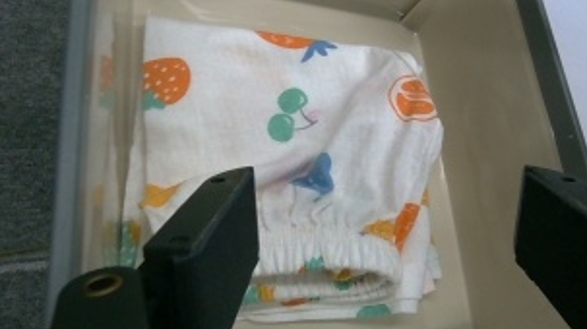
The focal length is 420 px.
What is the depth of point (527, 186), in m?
0.09
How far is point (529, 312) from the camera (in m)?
0.20
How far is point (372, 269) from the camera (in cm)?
17.4
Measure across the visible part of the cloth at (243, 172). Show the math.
True span ≈ 13.2 cm
Endpoints: (130, 158), (424, 195)
Apparent span = sqrt((424 - 130)^2 + (195 - 158)^2) = 296 px
